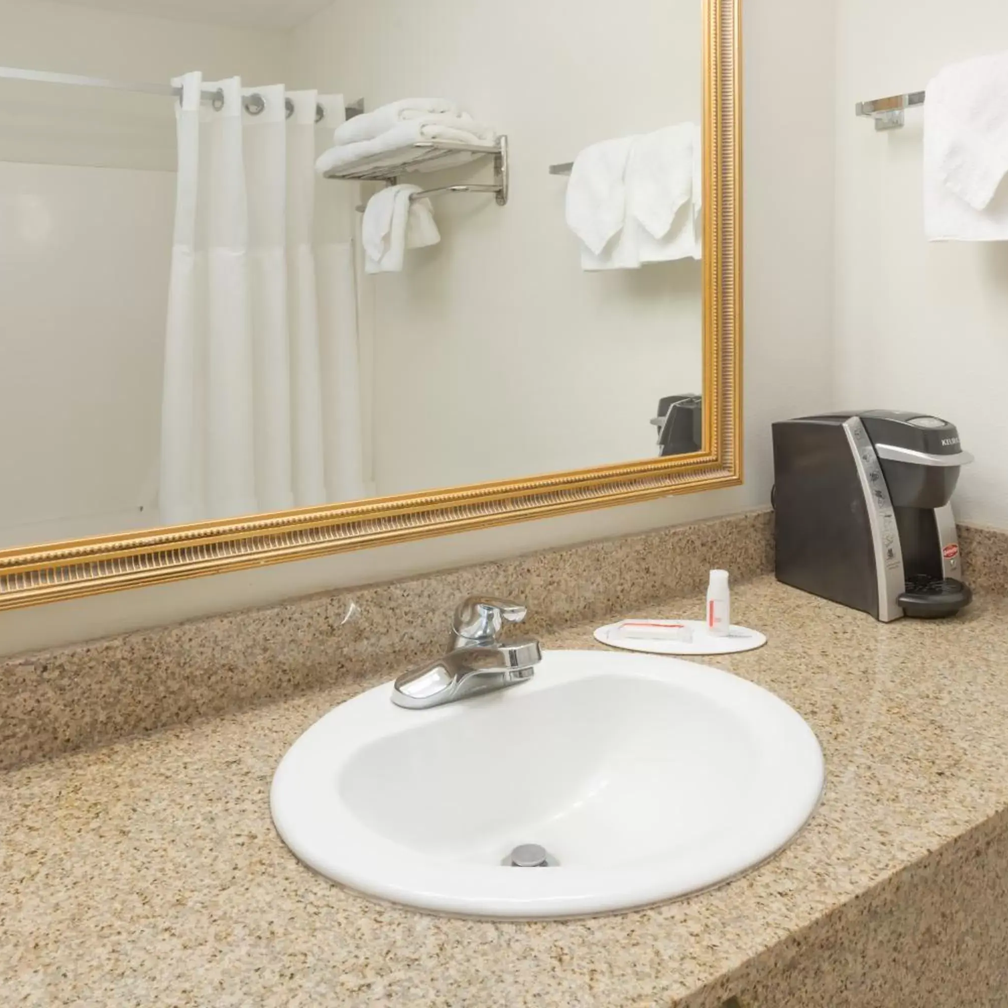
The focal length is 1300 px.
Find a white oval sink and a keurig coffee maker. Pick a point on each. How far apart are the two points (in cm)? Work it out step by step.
White oval sink: at (556, 788), depth ≈ 132.8 cm
Keurig coffee maker: at (870, 511), depth ≈ 154.5 cm
Difference across the image ≈ 46.8 cm
Depth difference = 154.5 − 132.8 = 21.7 cm
Distance = √(difference across the image² + depth difference²) = √(46.8² + 21.7²) = 51.6 cm
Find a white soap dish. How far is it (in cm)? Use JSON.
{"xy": [689, 645], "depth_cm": 145.4}
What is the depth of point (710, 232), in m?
1.633
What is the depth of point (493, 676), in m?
1.314
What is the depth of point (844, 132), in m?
1.765
